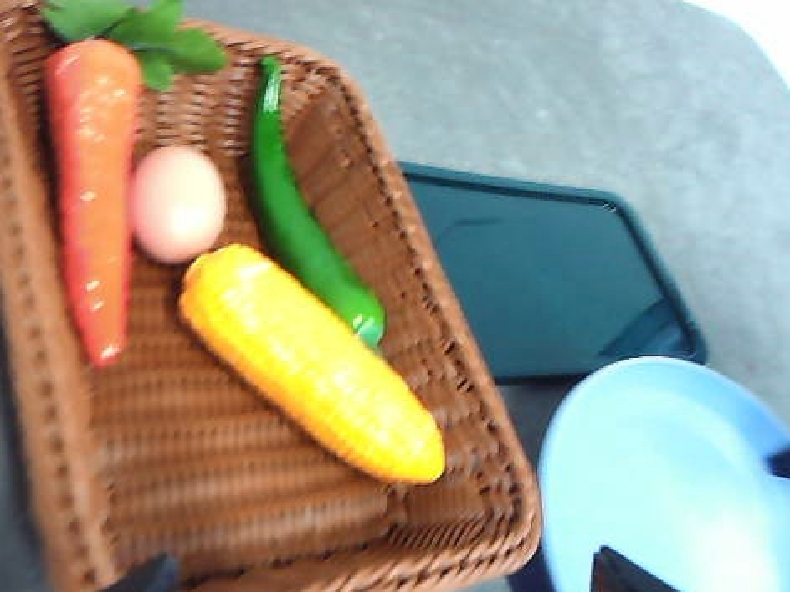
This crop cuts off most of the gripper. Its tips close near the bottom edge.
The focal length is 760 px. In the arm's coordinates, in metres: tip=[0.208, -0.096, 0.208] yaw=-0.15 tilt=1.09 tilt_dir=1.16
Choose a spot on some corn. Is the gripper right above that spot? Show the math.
Corn: pixel (312, 363)
Where the gripper would land: below the picture
Offset right in the picture ≈ 0.026 m
Offset up in the picture ≈ 0.153 m
Picture right, in the arm's axes = (cos(yaw), sin(yaw)) = (cos(-0.15), sin(-0.15)) = (0.989, -0.149)
Picture up, in the arm's axes = (-sin(yaw), cos(yaw)) = (0.149, 0.989)
Move = offset right × picture right + offset up × picture up = 0.026 × (0.989, -0.149) + 0.153 × (0.149, 0.989) = (0.049, 0.147) m
Target = tip + move = (0.208, -0.096) + (0.049, 0.147) = (0.257, 0.051) m
Length of the move = √(0.049² + 0.147²) = 0.155 m
Lined up (within 0.02 m)? 0.155 ≥ 0.02, so no
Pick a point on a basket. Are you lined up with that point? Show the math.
Basket: pixel (74, 539)
Where the gripper would land: below the picture
Offset right in the picture ≈ -0.045 m
Offset up in the picture ≈ 0.055 m
Picture right, in the arm's axes = (cos(yaw), sin(yaw)) = (cos(-0.15), sin(-0.15)) = (0.989, -0.149)
Picture up, in the arm's axes = (-sin(yaw), cos(yaw)) = (0.149, 0.989)
Move = offset right × picture right + offset up × picture up = -0.045 × (0.989, -0.149) + 0.055 × (0.149, 0.989) = (-0.036, 0.061) m
Target = tip + move = (0.208, -0.096) + (-0.036, 0.061) = (0.172, -0.035) m
Length of the move = √((-0.036)² + 0.061²) = 0.071 m
Lined up (within 0.02 m)? 0.071 ≥ 0.02, so no
